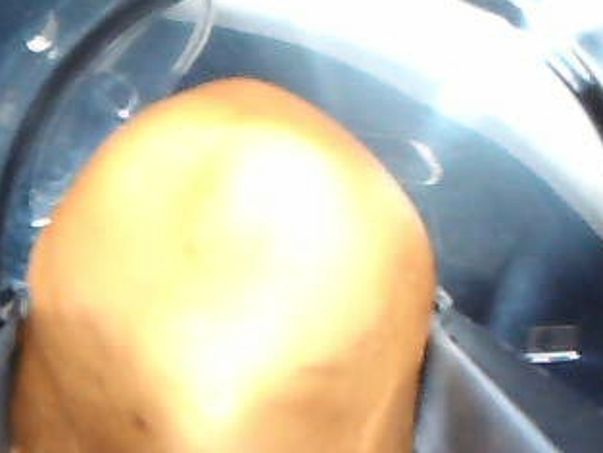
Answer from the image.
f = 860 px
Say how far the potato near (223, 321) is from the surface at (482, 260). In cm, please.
roughly 11.7 centimetres

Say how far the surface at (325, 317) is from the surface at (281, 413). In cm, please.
roughly 1.2 centimetres

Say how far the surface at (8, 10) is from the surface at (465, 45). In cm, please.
roughly 10.0 centimetres

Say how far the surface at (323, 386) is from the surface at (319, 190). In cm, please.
roughly 2.3 centimetres

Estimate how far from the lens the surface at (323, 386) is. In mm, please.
roughly 100 millimetres

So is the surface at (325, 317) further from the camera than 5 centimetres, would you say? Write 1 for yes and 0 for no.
1

